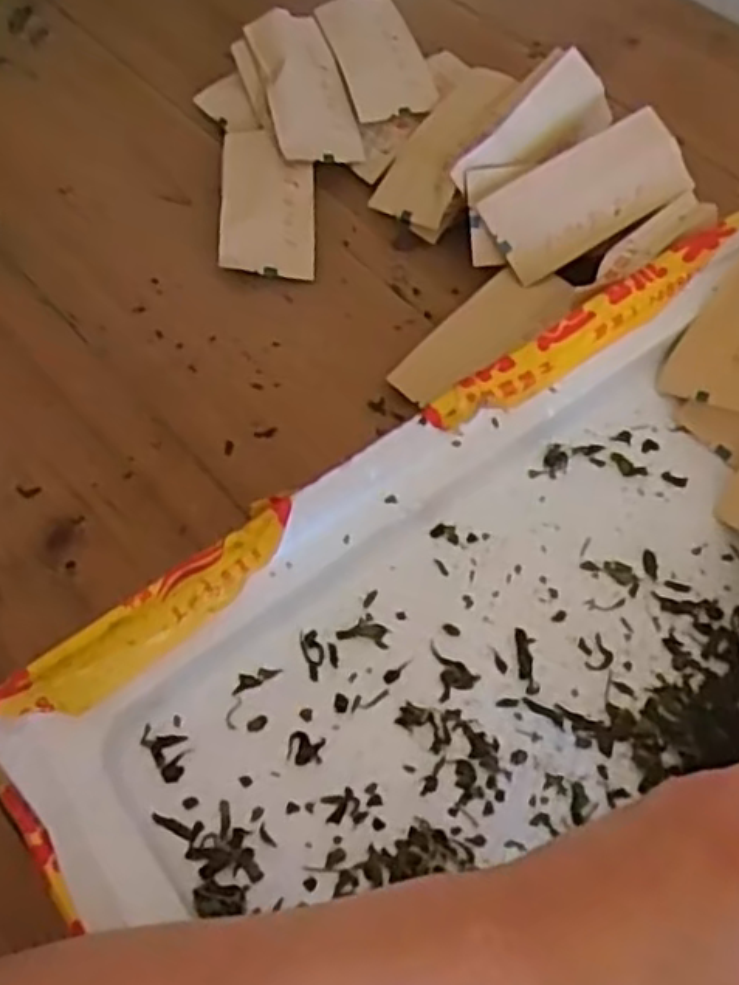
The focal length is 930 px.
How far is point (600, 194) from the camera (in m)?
0.50
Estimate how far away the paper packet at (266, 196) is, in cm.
53.8
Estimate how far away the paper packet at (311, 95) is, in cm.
56.4
